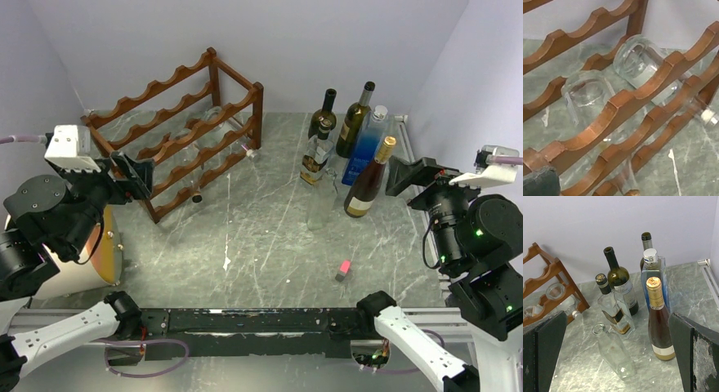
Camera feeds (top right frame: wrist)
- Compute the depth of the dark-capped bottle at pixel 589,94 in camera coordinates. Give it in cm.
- 63.4 cm
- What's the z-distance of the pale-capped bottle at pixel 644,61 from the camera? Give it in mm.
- 719 mm
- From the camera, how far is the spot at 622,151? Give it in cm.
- 47.6 cm
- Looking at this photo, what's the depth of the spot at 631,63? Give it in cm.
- 70.0 cm
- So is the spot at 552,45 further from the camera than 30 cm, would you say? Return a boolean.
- true
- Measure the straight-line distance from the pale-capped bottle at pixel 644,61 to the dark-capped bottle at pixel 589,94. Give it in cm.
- 14.7 cm
